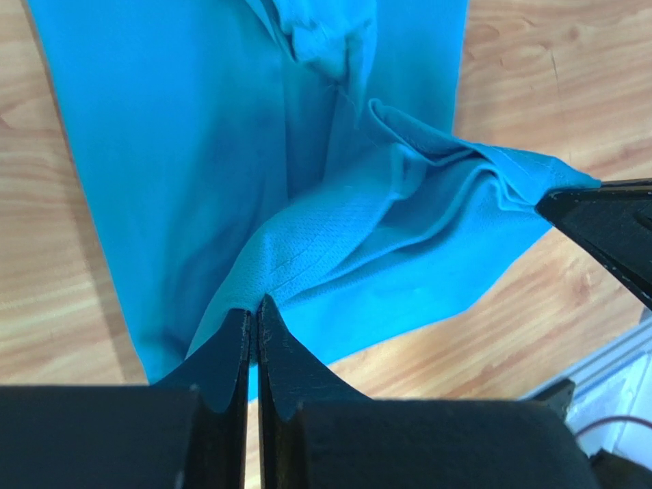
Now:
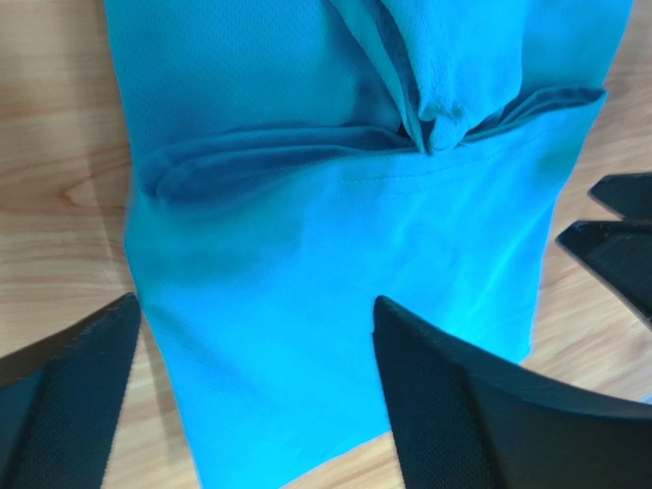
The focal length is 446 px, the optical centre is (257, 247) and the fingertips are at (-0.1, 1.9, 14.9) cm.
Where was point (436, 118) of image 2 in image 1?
[294, 30]
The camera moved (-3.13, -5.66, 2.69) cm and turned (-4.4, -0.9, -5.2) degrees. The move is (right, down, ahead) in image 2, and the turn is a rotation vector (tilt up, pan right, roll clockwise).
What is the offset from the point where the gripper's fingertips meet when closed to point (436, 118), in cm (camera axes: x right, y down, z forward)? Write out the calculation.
In image 1: (294, 30)
Lens distortion: small
Without the rotation = (294, 30) rotated by (4.4, 0.9, 5.2) degrees = (325, -10)
Parallax in y = -10 − 118 = -128 px
Pixels from centre = -10 − 247 = -257 px
Depth = (focal length × move down − pixels from centre × move ahead) / parallax = (446 × (-5.66) − (-257) × 2.69) / (-128) = (-2524.36 − (-691.33)) / (-128) = -1833.03 / (-128) = 14.3 cm
Right of the camera = (x − centre x) × depth / focal length = (436 − 257) × 14.3 / 446 = 5.7 cm
Down from the camera = (y − centre y) × depth / focal length = (118 − 247) × 14.3 / 446 = -4.1 cm
Offset = (right, down, depth) − fingertips = (5.7, -4.1, 14.3) − (-0.1, 1.9, 14.9) = (5.8, -6.0, -0.6) cm
Is that point where the fingertips would close? no
